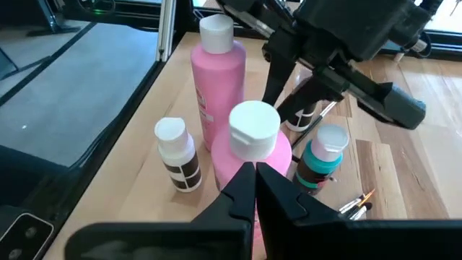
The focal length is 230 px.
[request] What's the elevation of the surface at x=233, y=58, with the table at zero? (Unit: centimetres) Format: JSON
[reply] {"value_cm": 13.7}
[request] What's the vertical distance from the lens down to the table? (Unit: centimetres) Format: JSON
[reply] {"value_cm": 25.6}
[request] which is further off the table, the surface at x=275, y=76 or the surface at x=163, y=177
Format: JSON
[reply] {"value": "surface at x=275, y=76"}
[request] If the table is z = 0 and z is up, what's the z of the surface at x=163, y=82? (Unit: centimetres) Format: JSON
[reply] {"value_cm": 0.0}
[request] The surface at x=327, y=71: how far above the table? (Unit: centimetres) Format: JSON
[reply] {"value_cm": 14.4}
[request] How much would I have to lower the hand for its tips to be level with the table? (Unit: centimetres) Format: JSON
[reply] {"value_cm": 15.9}
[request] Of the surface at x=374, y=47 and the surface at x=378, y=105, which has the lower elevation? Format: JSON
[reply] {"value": "surface at x=378, y=105"}
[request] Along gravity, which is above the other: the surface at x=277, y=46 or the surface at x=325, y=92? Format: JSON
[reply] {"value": "surface at x=277, y=46"}
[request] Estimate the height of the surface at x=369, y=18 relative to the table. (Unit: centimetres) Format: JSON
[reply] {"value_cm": 19.9}
